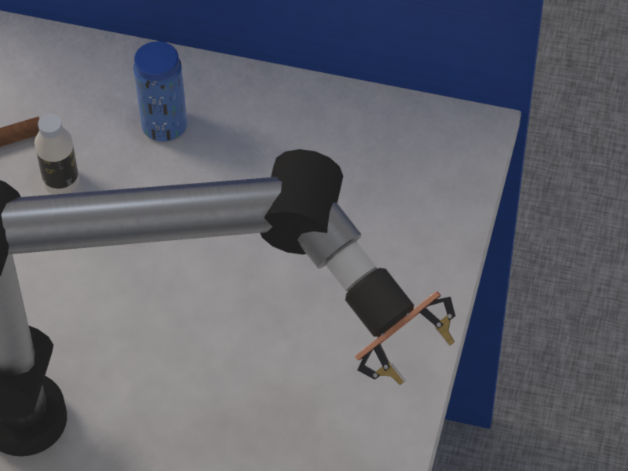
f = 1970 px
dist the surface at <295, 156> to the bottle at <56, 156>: 0.5 m
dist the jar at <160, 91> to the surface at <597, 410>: 1.2 m
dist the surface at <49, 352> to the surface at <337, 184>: 0.4 m
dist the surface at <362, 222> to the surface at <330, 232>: 0.5 m
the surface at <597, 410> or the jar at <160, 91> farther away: the surface at <597, 410>
